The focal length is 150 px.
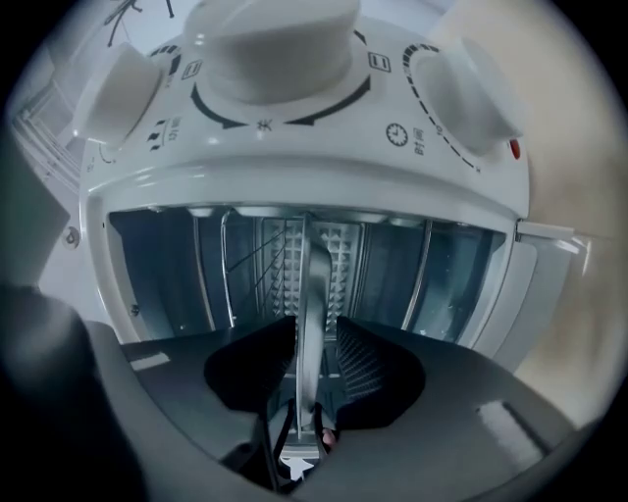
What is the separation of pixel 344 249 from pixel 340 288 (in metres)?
0.085

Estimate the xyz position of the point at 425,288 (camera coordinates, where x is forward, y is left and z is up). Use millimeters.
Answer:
(111, -96, -37)

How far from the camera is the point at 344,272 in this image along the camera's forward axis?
0.978 feet

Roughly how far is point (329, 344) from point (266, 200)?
368 mm

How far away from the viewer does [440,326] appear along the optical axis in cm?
9.3

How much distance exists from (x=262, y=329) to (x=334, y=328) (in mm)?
297

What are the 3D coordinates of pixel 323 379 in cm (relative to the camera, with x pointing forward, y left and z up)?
(23.7, -1.5, -26.3)

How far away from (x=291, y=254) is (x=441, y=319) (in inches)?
9.99

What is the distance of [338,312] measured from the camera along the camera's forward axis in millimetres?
314

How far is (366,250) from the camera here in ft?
0.903

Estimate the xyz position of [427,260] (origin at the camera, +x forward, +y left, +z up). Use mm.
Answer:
(109, -94, -11)

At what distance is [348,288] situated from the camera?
11.98 inches

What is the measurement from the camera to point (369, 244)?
0.875ft

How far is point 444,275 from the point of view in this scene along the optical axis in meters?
0.093

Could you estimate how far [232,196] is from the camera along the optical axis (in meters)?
0.048

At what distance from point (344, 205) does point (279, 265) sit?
0.869ft

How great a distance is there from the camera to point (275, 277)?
299 millimetres
